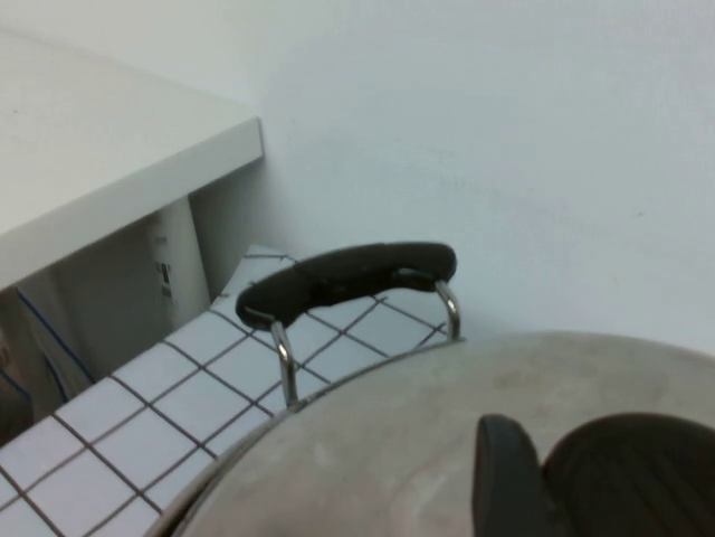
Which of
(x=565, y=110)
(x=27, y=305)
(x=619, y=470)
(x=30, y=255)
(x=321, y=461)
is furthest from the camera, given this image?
(x=27, y=305)

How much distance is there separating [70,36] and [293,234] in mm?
297

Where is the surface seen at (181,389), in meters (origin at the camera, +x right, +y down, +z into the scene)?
(-0.100, 0.061, 0.392)

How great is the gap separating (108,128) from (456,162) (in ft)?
0.865

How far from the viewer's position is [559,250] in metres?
0.399

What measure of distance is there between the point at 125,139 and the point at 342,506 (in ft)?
1.392

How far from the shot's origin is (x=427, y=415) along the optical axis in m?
0.138

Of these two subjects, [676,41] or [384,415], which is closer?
[384,415]

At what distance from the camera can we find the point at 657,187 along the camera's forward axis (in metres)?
0.344

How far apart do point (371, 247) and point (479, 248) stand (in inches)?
7.96

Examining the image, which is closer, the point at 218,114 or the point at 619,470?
the point at 619,470

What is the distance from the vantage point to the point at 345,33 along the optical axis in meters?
0.427

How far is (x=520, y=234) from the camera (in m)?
0.411

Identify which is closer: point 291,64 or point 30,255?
point 30,255

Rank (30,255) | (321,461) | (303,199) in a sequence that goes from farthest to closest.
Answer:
(303,199) → (30,255) → (321,461)

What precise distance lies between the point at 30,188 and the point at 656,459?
1.392 feet

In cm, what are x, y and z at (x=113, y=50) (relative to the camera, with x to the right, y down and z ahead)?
(-21.3, -20.4, 60.1)

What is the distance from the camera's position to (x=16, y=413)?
116.3 centimetres

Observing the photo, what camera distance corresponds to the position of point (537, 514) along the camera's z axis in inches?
3.32

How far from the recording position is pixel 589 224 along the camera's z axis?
37.8 centimetres

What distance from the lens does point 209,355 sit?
0.414 meters

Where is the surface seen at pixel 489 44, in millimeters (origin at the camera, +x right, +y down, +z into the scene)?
(72, -129, 368)
